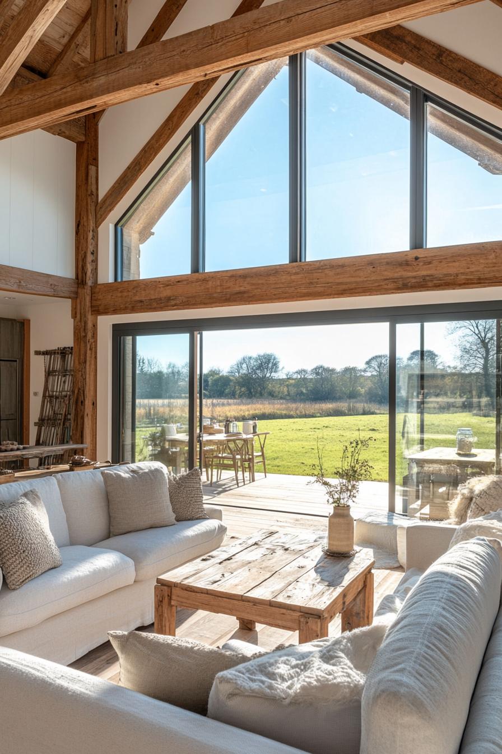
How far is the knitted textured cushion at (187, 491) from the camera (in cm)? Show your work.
Opposite edges: (183, 473), (190, 521)
True size ≈ 33.7 cm
Size in pixels = √((190 - 183)² + (521 - 473)²) = 49 px
Focal length ≈ 590 px
Distance from the camera = focal length × true size / size in pixels = 590 × 33.7 / 49 = 405.8 cm
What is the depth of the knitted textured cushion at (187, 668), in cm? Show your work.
Opposite edges: (108, 638), (266, 652)
True size ≈ 36.4 cm
Size in pixels = √((266 - 108)² + (652 - 638)²) = 159 px
Distance from the camera = focal length × true size / size in pixels = 590 × 36.4 / 159 = 135.1 cm
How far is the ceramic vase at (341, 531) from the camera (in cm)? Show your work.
Opposite edges: (341, 506), (339, 556)
True size ≈ 26.4 cm
Size in pixels = √((341 - 339)² + (556 - 506)²) = 50 px
Distance from the camera = focal length × true size / size in pixels = 590 × 26.4 / 50 = 311.5 cm
